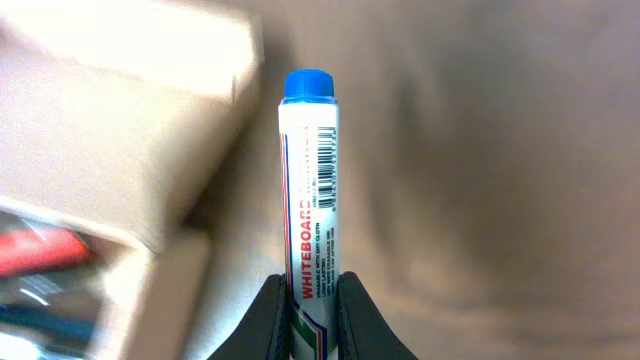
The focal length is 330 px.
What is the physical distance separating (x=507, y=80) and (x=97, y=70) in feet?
1.06

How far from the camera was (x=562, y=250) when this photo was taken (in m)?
0.25

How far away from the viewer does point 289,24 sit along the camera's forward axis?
0.880 feet

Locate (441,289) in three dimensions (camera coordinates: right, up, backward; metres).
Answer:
(0.093, -0.083, -0.242)

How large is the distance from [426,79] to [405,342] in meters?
0.21

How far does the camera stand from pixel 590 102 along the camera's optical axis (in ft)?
0.90

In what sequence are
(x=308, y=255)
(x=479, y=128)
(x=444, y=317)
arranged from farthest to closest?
(x=479, y=128) → (x=444, y=317) → (x=308, y=255)

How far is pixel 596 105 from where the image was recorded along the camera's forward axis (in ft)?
0.90

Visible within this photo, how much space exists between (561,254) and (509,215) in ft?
0.17

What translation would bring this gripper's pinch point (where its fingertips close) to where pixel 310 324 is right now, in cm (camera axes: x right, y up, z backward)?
(-0.1, 0.1, 2.0)

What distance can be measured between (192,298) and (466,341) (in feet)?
0.66

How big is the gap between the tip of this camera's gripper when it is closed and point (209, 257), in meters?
0.16

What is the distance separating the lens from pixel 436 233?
0.816 ft

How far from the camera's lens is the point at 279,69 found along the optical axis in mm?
262

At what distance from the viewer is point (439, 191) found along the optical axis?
0.833ft

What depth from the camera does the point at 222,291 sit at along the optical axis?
233 millimetres

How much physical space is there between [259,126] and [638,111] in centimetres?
32.1

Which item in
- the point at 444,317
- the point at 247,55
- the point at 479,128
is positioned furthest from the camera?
the point at 479,128

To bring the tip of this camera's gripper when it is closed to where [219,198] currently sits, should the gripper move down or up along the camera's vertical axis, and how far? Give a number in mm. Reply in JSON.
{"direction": "up", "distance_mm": 20}

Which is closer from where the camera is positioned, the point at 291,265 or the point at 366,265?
the point at 291,265

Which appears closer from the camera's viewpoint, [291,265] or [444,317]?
[291,265]

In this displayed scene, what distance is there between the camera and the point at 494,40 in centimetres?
27.7

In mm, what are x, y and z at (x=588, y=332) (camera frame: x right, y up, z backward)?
(205, -116, -243)

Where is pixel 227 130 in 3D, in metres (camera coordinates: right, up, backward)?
(-0.069, 0.037, -0.249)

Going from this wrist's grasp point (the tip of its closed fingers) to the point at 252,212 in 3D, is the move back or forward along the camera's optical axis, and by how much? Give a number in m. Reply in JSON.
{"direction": "forward", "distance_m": 0.148}

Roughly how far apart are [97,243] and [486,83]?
319mm

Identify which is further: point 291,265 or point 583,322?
point 583,322
